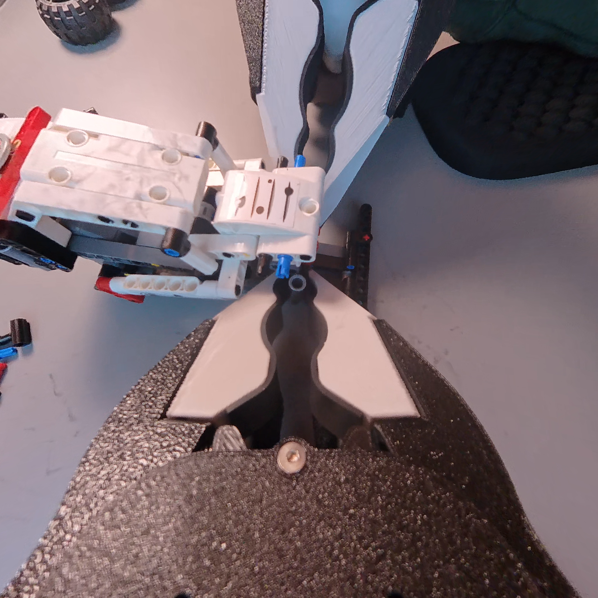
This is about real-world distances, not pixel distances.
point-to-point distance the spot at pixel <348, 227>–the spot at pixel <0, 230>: 6.5 inches
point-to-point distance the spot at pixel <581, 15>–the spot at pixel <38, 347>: 16.3 inches
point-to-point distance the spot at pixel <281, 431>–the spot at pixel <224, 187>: 4.9 inches
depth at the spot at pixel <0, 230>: 3.4 inches
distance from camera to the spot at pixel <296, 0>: 4.2 inches
